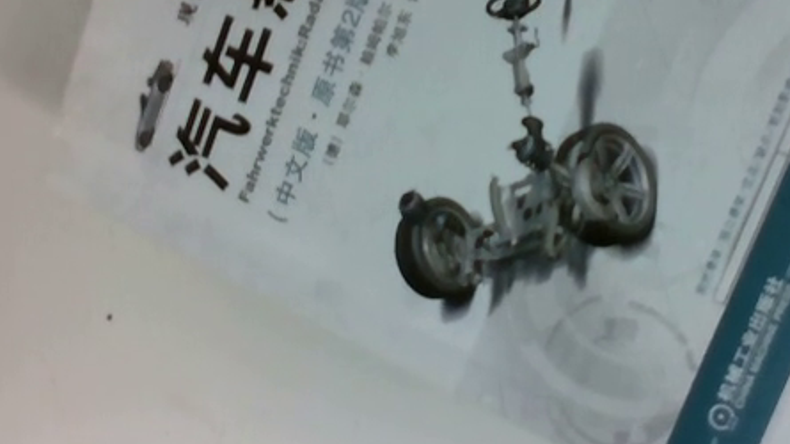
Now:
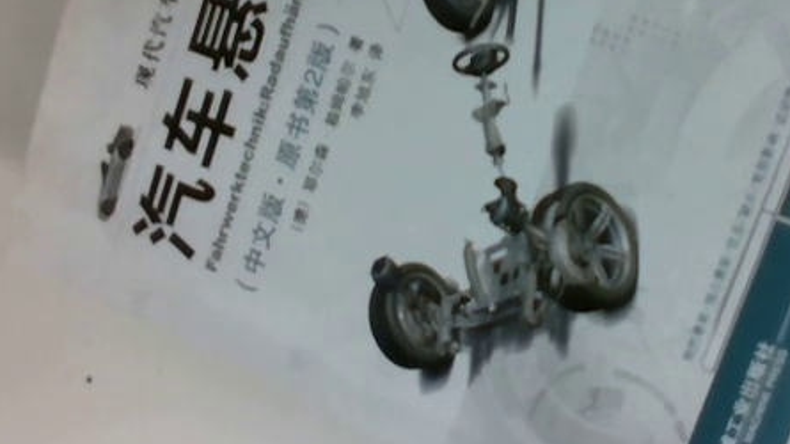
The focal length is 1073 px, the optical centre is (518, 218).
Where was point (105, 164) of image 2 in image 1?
[144, 97]
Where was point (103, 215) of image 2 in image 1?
[140, 147]
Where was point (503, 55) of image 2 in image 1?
[535, 0]
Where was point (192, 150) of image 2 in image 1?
[230, 85]
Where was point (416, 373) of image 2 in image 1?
[438, 303]
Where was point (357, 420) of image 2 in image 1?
[380, 346]
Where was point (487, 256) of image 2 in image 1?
[512, 192]
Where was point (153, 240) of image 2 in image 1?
[188, 172]
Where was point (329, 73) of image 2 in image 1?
[366, 14]
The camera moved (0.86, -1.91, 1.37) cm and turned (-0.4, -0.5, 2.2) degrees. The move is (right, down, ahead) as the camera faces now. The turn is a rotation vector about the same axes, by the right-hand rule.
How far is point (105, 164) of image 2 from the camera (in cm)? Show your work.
In image 1: (144, 97)
Lens distortion: small
With the camera's turn undone = (144, 97) rotated by (0.4, 0.5, -2.2) degrees = (150, 104)
Shift in y = 104 - 164 = -60 px
Pixels from centre = 104 - 218 = -114 px
Depth = (focal length · move down - pixels from centre · move ahead) / shift = (1073 · (-1.91) - (-114) · 1.37) / (-60) = (-2049.43 - (-156.18)) / (-60) = -1893.25 / (-60) = 31.6 cm
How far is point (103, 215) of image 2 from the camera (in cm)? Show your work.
In image 1: (140, 147)
Lens distortion: small
With the camera's turn undone = (140, 147) rotated by (0.4, 0.5, -2.2) degrees = (148, 154)
Shift in y = 154 - 215 = -61 px
Pixels from centre = 154 - 218 = -64 px
Depth = (focal length · move down - pixels from centre · move ahead) / shift = (1073 · (-1.91) - (-64) · 1.37) / (-61) = (-2049.43 - (-87.68)) / (-61) = -1961.75 / (-61) = 32.2 cm
